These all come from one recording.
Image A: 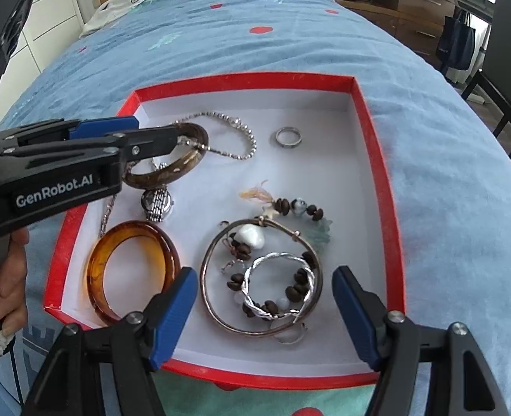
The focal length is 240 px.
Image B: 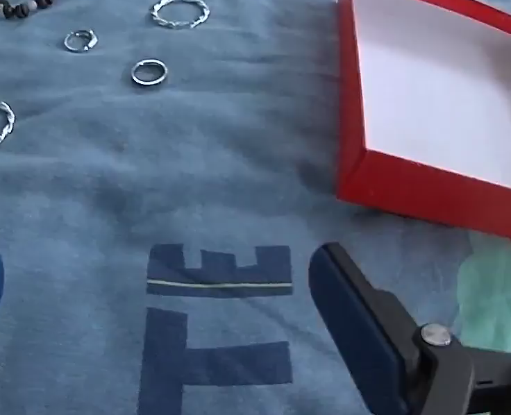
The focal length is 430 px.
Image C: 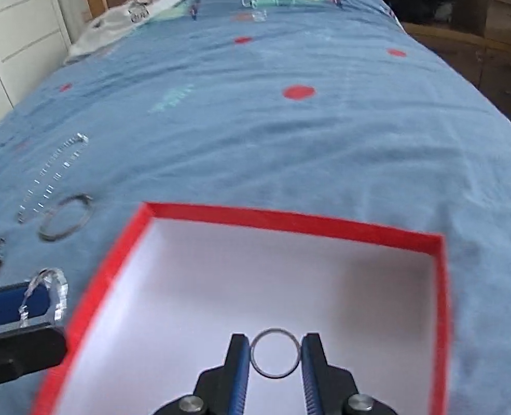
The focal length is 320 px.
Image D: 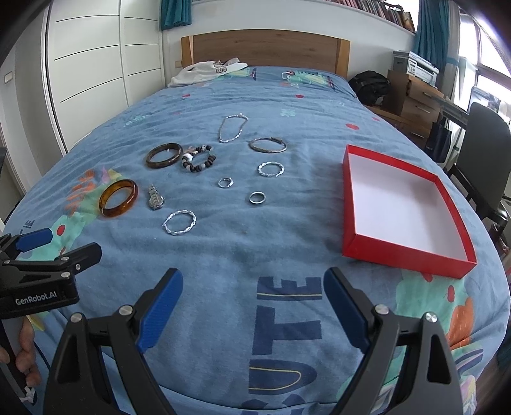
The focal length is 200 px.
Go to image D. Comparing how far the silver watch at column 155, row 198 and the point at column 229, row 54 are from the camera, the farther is the point at column 229, row 54.
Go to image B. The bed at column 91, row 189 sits 18.3 cm from the camera.
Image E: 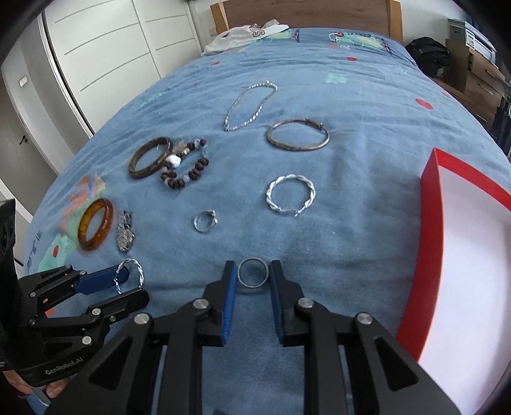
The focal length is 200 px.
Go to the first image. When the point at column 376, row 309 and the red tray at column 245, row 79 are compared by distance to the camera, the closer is the point at column 376, row 309.
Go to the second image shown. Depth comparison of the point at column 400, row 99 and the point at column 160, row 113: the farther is the point at column 400, row 99.
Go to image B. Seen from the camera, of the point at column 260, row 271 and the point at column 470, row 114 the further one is the point at column 470, row 114.
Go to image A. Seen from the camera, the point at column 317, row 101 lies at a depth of 18.3 cm.
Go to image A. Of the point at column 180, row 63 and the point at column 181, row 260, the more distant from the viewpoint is the point at column 180, row 63.
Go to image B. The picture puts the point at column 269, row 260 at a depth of 18.3 cm.
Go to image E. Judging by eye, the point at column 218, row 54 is 85.5 cm from the camera.
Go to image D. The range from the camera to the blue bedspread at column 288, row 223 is 21.7 cm.
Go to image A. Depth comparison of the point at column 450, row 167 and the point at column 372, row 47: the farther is the point at column 372, row 47.
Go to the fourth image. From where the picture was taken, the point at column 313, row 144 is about 36.3 cm away.
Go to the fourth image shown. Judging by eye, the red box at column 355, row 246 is 16.9 cm from the camera.
